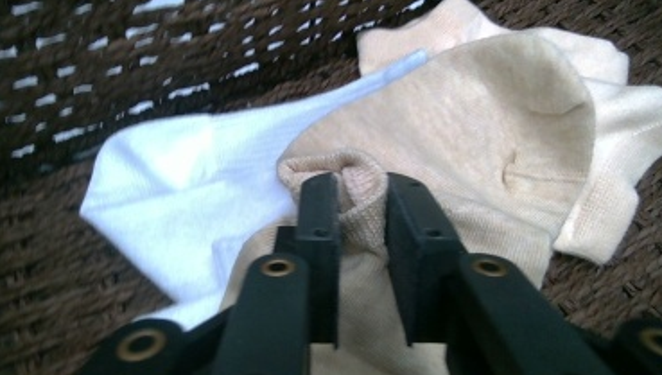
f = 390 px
**Can you estimate how far the white sock seen at [176, 194] is from the beige sock seen at [361, 189], in centimeters?**
7.2

**Give the depth of the beige sock seen at [361, 189] relative to the camera. (Unit: centimeters)**
10.6

**Can you tell how far the white sock seen at [176, 194] is from the camera, in centimeters?**
13.9

**How far is point [531, 126] from where the picture was taken, in centimeters?**
14.8

**Tell which is farther away: point [537, 246] or point [451, 160].**
point [451, 160]

**i need the depth for point [155, 45]
(Unit: centimeters)**
14.3

**How far from the camera would you say point [52, 4] is, in centimeters?**
11.8

**What's the distance to point [395, 144] from the camera position, in centimeters?**
13.1

